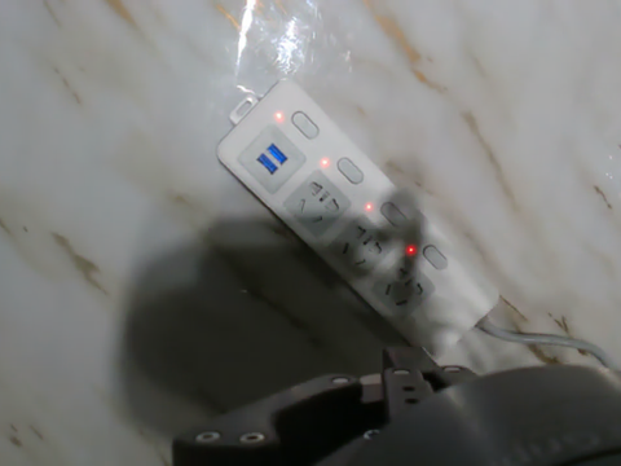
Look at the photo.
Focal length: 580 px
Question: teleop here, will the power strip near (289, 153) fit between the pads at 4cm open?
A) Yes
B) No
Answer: B

